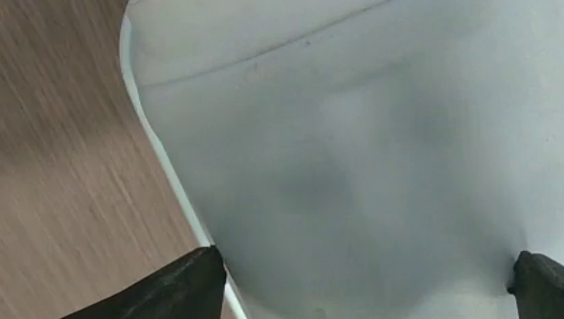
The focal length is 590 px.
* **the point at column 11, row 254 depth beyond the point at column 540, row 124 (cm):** 21
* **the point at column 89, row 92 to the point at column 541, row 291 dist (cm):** 28
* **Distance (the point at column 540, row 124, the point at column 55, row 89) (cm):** 27
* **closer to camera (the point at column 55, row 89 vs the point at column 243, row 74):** point at column 243, row 74
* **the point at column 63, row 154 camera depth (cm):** 34
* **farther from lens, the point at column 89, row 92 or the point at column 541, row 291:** point at column 89, row 92
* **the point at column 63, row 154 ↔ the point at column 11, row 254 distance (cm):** 6
